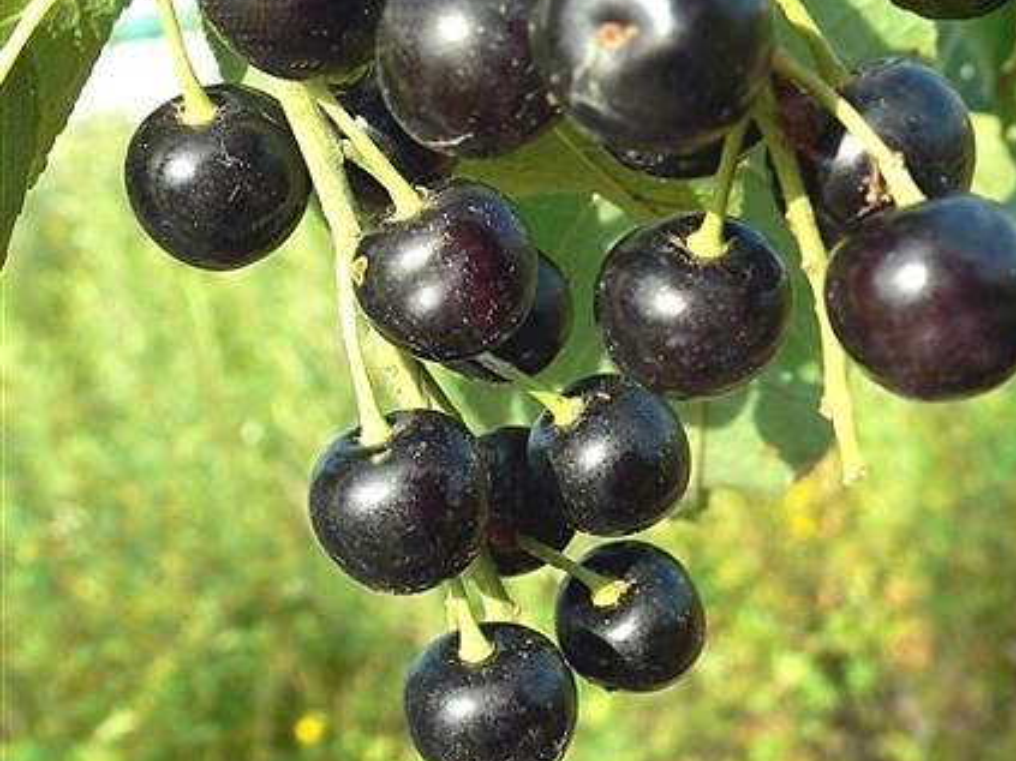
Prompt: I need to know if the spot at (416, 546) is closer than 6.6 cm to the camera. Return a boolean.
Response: false

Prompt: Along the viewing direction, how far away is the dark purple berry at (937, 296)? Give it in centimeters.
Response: 12

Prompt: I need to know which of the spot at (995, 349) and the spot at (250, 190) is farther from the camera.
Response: spot at (250, 190)

